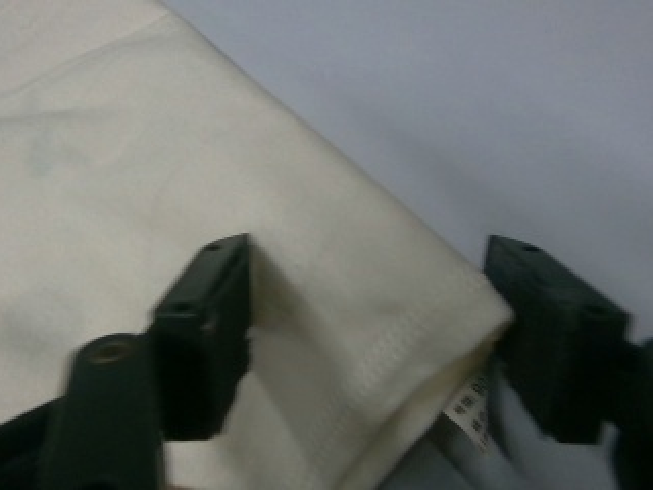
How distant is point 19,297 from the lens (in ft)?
0.407

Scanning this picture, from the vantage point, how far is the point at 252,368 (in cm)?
9.1

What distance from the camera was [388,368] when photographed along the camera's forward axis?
80 mm

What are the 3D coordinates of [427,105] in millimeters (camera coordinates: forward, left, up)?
(131, -30, 41)

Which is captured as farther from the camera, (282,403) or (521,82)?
(521,82)

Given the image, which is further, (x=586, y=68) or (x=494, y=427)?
(x=586, y=68)

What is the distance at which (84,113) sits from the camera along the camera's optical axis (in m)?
0.149

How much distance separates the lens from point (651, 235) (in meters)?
0.107

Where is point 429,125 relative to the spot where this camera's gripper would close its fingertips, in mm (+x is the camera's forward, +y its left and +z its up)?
(15, -22, 41)

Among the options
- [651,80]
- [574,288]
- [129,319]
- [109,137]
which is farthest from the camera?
[109,137]

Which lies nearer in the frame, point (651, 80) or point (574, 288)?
point (574, 288)

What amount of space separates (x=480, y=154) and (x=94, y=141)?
0.395 feet

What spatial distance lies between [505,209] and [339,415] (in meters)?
0.068

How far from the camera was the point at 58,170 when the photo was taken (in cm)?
14.1

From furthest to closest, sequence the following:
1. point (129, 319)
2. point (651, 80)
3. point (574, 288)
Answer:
point (651, 80) > point (129, 319) > point (574, 288)

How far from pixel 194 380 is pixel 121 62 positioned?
0.135 metres

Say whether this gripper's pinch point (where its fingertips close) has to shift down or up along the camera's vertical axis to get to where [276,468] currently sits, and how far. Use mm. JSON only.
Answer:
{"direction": "down", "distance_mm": 36}

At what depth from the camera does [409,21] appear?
0.146 m

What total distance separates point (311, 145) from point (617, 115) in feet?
0.274

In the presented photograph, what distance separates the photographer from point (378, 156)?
12.6cm

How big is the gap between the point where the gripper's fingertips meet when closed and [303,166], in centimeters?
3.3

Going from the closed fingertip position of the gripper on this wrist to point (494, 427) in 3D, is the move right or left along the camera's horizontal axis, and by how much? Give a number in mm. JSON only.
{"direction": "right", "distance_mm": 23}

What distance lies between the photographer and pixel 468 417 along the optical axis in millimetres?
80

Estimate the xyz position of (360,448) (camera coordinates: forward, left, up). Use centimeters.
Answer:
(7.9, -0.6, -3.6)

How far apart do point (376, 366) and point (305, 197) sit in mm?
40

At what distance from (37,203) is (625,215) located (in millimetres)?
166

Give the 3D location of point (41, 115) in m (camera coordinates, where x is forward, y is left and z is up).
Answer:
(0.152, 0.099, 0.045)
